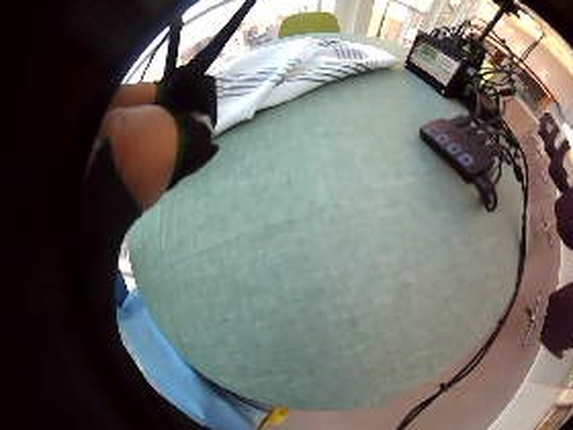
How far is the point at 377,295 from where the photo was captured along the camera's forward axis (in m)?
0.11

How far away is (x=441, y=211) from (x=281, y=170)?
0.544ft

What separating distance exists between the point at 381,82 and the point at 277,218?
259 mm

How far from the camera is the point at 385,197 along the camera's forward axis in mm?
134

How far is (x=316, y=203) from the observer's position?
0.477 ft

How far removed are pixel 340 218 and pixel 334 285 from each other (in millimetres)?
57

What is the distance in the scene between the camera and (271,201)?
0.16 m

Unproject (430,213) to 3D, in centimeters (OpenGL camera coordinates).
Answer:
(13.3, 0.2, -11.6)

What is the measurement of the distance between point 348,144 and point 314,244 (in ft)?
0.37

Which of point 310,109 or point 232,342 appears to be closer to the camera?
point 232,342

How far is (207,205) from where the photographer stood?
17.7cm

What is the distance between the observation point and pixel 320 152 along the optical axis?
0.16 m

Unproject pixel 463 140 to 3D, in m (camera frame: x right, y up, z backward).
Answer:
(0.172, 0.085, -0.091)

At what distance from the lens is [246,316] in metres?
0.13

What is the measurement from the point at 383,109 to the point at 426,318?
0.25 metres

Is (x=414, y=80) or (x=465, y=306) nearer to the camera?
(x=465, y=306)

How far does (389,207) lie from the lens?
13.1 cm

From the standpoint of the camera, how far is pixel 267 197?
159mm

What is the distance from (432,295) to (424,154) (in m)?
0.15

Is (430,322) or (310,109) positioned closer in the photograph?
(430,322)

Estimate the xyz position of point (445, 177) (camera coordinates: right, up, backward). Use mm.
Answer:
(162, 44, -117)
